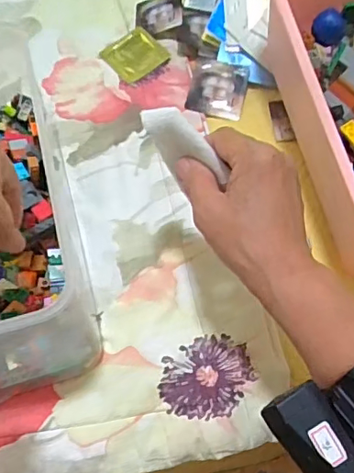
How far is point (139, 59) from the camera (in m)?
0.59
